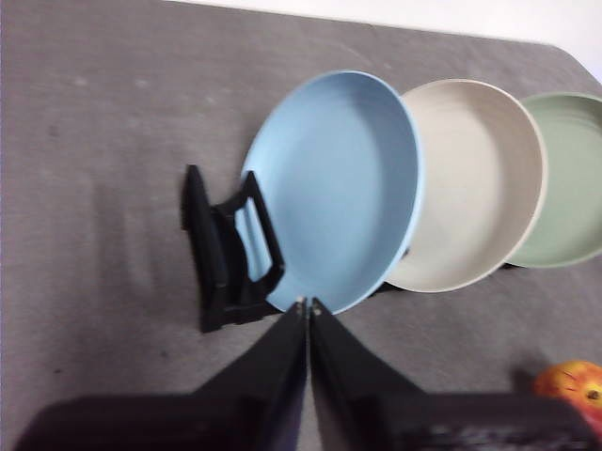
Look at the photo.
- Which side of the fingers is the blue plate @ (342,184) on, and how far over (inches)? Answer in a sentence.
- I need to move sideways to line up with the blue plate @ (342,184), and the move is 1.2 in to the right.
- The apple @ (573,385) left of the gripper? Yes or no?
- no
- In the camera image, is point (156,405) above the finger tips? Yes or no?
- No.
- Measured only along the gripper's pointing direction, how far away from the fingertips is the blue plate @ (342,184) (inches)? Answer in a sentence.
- Measured along the approach axis, the fingertips are short of the blue plate @ (342,184) by 9.4 in.
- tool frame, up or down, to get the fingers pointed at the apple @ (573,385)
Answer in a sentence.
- For pointing at the apple @ (573,385), the required vertical shift in the gripper's own frame is down.
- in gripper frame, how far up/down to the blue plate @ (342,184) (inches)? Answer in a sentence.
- In the gripper's frame, the vertical correction needed to align with the blue plate @ (342,184) is 0.9 in down.
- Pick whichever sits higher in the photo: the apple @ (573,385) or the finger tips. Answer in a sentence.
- In the photo, the finger tips appear higher than the apple @ (573,385).
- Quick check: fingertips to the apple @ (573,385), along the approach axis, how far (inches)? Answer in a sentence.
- Measured along the approach axis, the fingertips are short of the apple @ (573,385) by 7.3 in.
